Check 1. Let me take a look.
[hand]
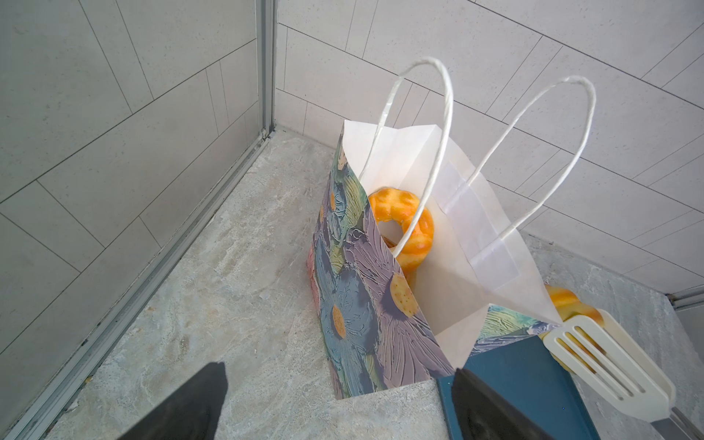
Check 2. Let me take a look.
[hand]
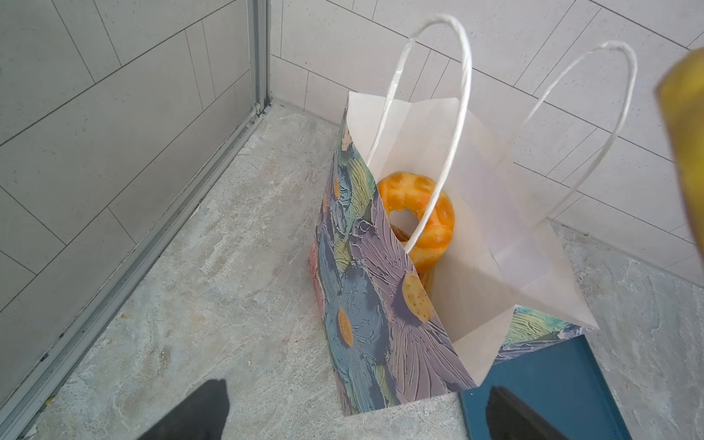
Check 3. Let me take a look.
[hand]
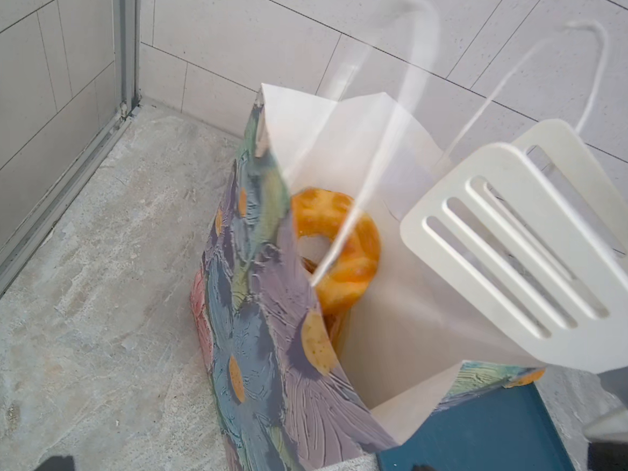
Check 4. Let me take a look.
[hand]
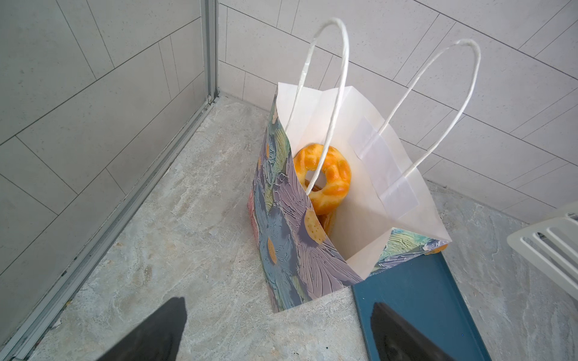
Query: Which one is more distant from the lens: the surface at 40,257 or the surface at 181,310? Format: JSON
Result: {"answer": "surface at 40,257"}
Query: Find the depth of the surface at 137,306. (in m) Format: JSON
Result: {"answer_m": 0.309}
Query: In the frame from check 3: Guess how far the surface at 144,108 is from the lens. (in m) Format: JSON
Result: {"answer_m": 0.581}
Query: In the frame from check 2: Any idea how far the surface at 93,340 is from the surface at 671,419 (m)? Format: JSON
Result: {"answer_m": 0.872}
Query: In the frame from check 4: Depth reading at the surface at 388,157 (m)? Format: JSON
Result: {"answer_m": 0.265}
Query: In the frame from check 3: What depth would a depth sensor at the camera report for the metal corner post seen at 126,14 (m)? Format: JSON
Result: {"answer_m": 0.502}
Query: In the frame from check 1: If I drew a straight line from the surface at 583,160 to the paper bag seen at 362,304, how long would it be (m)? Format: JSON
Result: {"answer_m": 0.622}
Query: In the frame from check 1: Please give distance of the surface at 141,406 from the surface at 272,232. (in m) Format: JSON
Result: {"answer_m": 0.276}
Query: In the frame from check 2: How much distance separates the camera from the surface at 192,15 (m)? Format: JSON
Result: {"answer_m": 0.404}
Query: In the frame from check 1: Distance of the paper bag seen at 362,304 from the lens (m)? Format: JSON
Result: {"answer_m": 0.222}
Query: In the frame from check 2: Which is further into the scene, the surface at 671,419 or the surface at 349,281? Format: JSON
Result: {"answer": "surface at 671,419"}
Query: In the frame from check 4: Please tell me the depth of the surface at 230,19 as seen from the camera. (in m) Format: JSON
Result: {"answer_m": 0.503}
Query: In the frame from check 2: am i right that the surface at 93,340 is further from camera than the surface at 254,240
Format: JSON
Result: {"answer": false}
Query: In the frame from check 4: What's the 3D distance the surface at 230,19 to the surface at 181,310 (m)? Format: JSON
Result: {"answer_m": 0.615}
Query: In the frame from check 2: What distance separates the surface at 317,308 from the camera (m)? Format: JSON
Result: {"answer_m": 0.402}
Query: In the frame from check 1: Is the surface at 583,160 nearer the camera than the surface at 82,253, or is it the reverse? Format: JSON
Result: {"answer": "surface at 82,253"}
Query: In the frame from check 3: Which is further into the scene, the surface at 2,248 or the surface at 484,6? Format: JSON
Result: {"answer": "surface at 484,6"}
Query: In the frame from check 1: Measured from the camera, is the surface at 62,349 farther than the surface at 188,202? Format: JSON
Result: {"answer": false}
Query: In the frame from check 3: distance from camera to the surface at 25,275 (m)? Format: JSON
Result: {"answer_m": 0.346}
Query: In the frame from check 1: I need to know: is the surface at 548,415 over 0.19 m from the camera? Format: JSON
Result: {"answer": true}
